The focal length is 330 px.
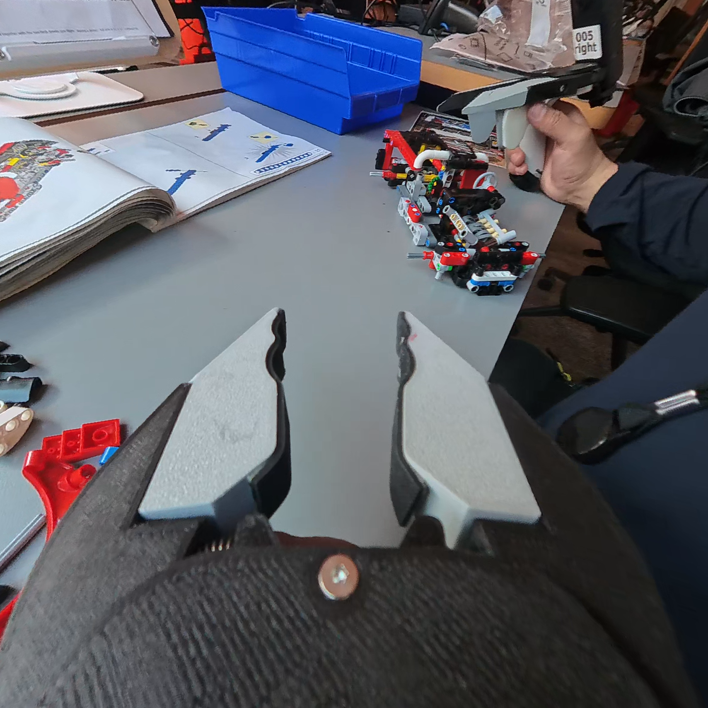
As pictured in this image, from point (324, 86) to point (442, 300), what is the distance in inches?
15.49

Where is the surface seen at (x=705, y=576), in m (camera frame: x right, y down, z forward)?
(0.145, 0.092, 0.148)

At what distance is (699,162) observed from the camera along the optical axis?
2.550 ft

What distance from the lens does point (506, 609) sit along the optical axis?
0.05 metres

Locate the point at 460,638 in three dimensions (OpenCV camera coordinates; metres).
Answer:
(0.014, 0.037, 0.046)

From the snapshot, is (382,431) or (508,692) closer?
(508,692)

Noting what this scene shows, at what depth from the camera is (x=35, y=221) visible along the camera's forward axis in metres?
0.23

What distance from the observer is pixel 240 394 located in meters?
0.09

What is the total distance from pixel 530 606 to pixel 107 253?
329 millimetres

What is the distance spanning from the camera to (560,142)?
0.38 metres

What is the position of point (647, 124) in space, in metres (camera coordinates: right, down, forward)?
(0.747, -0.591, 0.865)

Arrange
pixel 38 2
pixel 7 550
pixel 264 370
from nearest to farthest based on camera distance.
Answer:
pixel 264 370
pixel 7 550
pixel 38 2

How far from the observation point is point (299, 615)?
47mm

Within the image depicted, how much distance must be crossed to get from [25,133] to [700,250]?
0.66 m

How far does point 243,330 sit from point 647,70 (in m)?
5.36

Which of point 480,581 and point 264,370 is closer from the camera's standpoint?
point 480,581

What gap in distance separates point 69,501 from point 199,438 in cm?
12.6

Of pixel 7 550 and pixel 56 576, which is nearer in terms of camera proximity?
pixel 56 576

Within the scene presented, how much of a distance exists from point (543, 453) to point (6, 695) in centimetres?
9.4

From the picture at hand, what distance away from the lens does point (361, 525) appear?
163 millimetres

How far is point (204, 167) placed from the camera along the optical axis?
1.190 feet

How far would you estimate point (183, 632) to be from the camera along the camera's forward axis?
0.04m

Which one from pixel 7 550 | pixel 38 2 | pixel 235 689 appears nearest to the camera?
pixel 235 689
